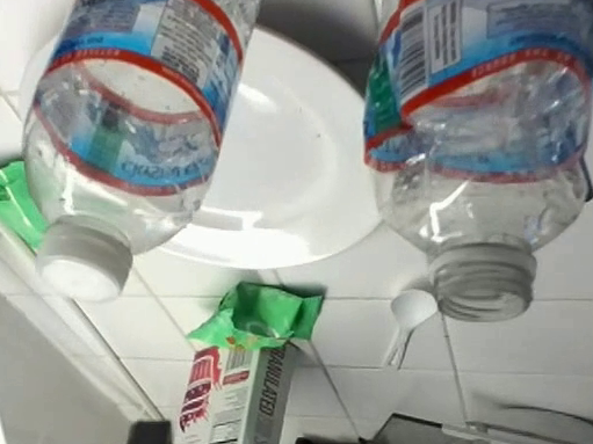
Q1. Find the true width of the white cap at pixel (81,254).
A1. 27 millimetres

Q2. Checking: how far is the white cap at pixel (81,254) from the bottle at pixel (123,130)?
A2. 41 millimetres

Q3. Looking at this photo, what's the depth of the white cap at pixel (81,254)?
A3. 254 millimetres

